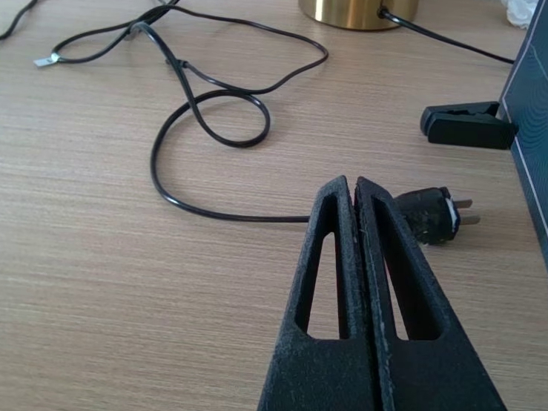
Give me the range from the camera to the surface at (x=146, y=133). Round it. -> 0.34 m.
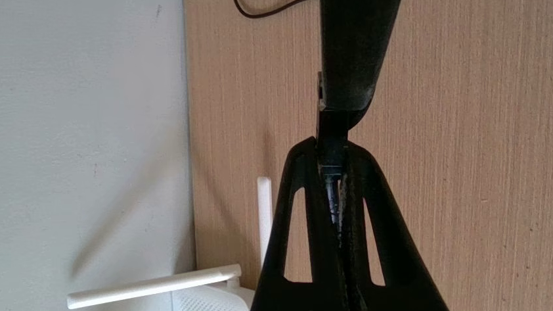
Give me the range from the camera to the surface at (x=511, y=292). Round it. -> 0.31 m.
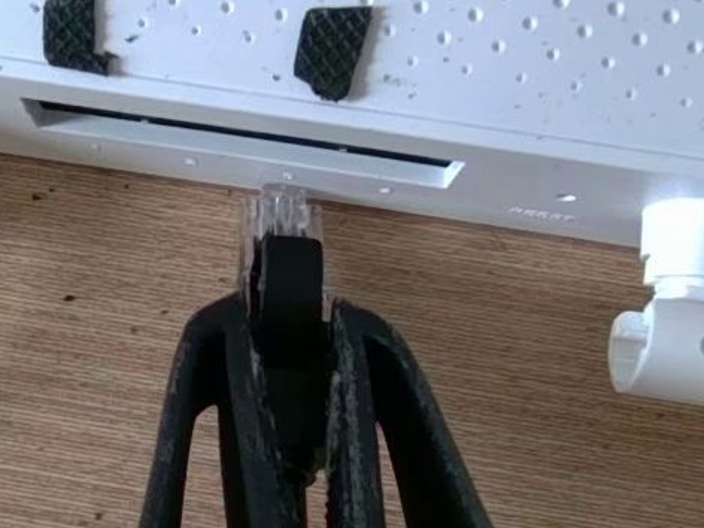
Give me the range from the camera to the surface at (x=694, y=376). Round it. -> 0.12 m.
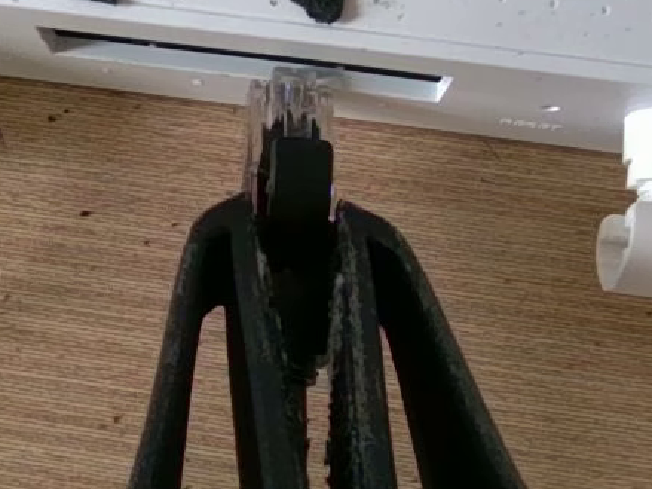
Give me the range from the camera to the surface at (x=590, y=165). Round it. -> 0.16 m.
